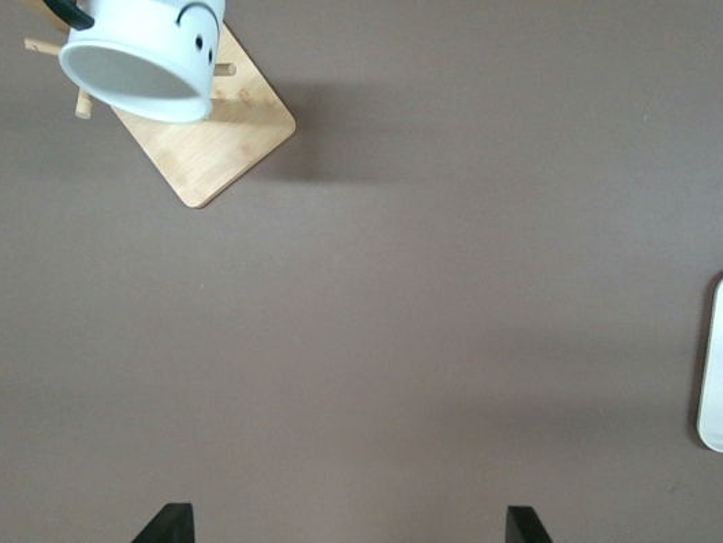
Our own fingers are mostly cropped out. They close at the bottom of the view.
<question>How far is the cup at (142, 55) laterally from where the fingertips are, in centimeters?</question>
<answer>Left: 13.8 centimeters.</answer>
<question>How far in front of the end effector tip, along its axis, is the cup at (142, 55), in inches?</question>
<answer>About 7.0 inches.</answer>
